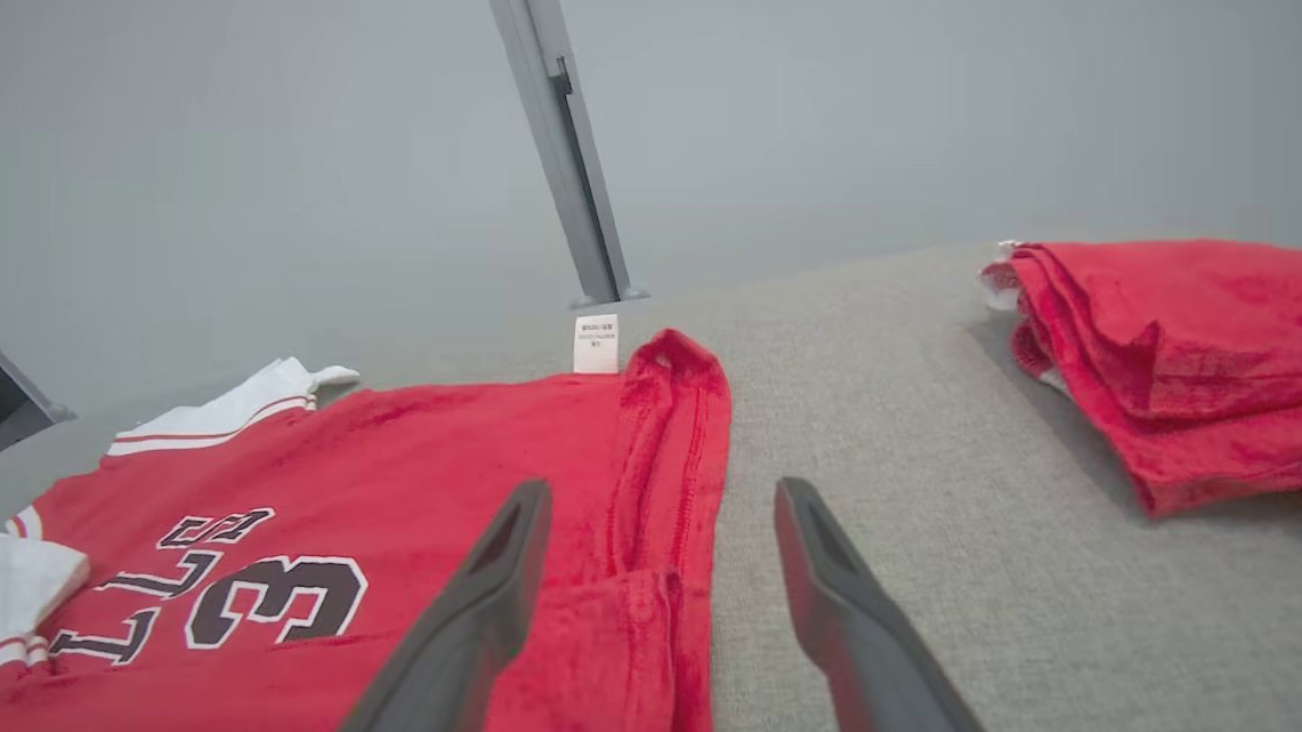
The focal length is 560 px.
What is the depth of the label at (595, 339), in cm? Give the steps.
Actual span ≈ 3.1 cm
Edge pixels: (595, 315), (595, 372)
Span in pixels = 372 - 315 = 57 px
Depth = focal length × actual span / span in pixels = 560 × 3.1 / 57 = 30.5 cm
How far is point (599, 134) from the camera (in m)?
0.633
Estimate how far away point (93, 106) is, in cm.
65.4
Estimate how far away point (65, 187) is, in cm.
71.5
